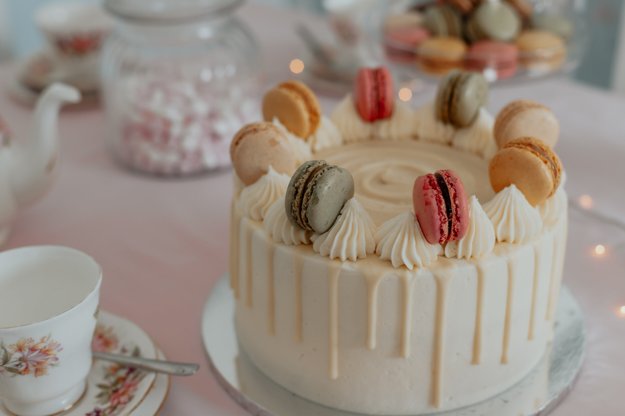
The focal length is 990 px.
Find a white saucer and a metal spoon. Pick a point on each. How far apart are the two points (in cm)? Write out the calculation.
White saucer: pixel (48, 75), depth: about 110.4 cm
Metal spoon: pixel (150, 363), depth: about 65.1 cm
Difference across the image: about 31.4 cm
Depth difference = 110.4 - 65.1 = 45.3 cm
Total distance = sqrt(difference across the image^2 + depth difference^2) = sqrt(31.4^2 + 45.3^2) = 55.1 cm
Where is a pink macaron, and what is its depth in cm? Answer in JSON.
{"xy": [441, 206], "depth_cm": 58.9}
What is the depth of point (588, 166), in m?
0.937
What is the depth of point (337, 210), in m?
0.617
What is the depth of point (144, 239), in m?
0.852
